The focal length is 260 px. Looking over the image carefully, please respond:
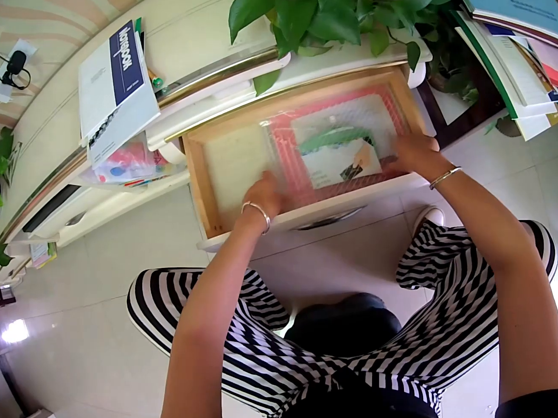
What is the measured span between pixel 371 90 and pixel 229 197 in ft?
1.306

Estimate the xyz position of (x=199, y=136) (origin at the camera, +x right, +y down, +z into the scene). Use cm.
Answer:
(-19.0, -17.1, 58.0)

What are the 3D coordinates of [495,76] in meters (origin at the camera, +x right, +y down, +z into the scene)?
(0.296, -0.195, 0.235)

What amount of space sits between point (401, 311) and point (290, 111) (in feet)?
1.999

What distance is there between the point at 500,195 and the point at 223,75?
84.1 centimetres

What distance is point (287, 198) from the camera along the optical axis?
52.4 centimetres

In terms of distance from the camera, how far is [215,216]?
0.568 metres

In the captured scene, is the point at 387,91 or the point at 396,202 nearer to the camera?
the point at 387,91

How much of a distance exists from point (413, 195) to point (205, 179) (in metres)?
0.551

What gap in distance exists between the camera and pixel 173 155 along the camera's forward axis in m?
0.531

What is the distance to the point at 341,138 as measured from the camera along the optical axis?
506 mm

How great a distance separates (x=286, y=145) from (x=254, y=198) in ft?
0.544

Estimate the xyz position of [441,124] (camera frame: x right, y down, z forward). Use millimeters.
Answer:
(388, -213, 522)

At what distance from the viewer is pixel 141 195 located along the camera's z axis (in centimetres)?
71.5

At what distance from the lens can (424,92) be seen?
53.5 cm

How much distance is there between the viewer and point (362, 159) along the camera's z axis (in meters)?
0.496

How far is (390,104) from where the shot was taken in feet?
1.670

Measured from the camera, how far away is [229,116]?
0.555 meters

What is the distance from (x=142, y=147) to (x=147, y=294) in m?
0.363
